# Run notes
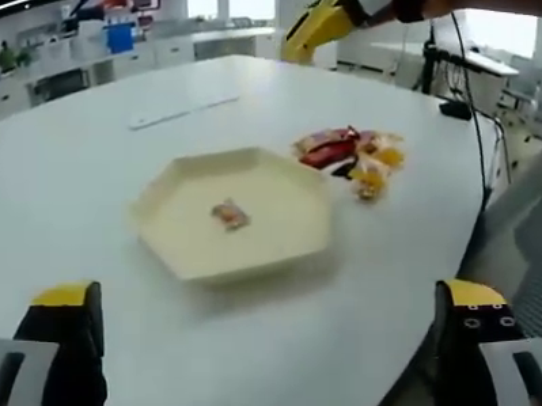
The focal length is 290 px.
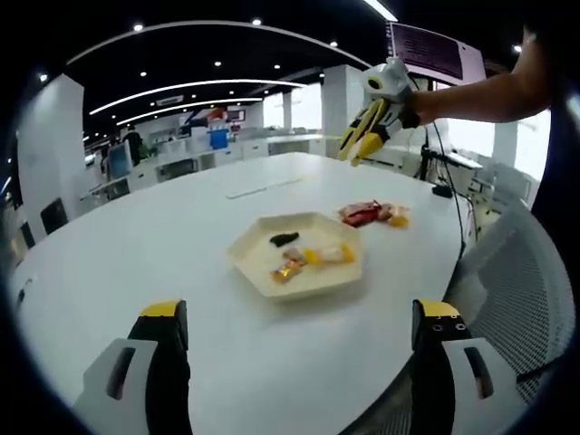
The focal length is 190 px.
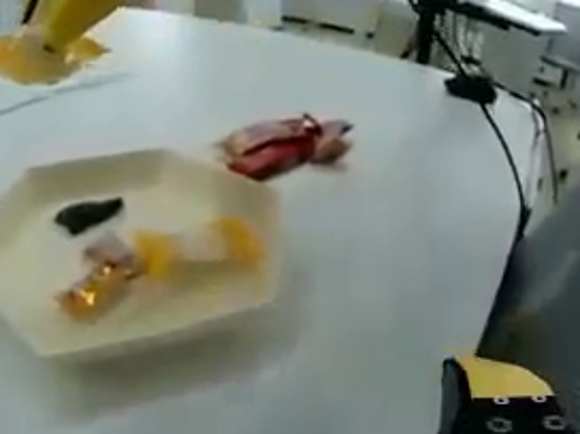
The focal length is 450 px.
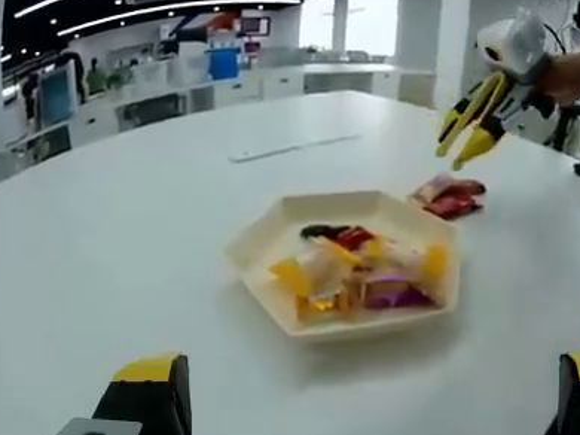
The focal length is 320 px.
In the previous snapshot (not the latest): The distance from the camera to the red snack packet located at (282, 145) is seventeen inches.
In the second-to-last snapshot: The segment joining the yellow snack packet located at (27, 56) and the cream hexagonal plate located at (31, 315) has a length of six inches.
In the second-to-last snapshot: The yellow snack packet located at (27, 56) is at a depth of seven inches.
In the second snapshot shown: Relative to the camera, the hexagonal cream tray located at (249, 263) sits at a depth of eleven inches.
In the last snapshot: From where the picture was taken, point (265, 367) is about eight inches away.
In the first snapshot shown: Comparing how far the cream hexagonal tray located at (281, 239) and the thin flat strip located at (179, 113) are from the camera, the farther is the thin flat strip.
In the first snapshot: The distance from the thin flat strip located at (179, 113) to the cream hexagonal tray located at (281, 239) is seventeen inches.
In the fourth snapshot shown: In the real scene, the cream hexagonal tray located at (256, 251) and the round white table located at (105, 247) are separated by nine inches, point to point.
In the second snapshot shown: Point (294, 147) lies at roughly one hundred twenty-eight inches from the camera.
